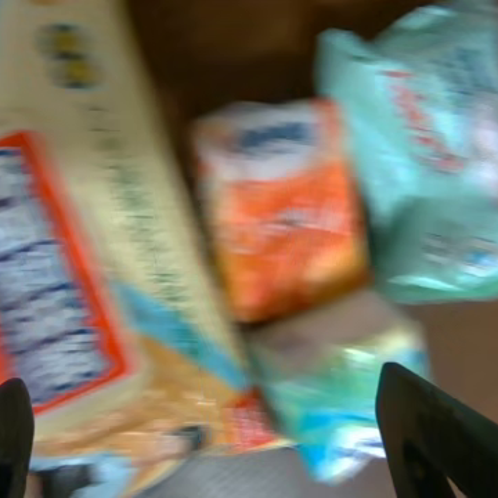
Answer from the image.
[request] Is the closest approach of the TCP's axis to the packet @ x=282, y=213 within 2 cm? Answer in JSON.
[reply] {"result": false}
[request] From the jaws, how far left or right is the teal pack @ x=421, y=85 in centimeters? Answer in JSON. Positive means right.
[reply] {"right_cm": 7.8}
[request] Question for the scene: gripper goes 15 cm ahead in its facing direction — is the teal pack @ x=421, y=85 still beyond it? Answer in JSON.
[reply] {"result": false}
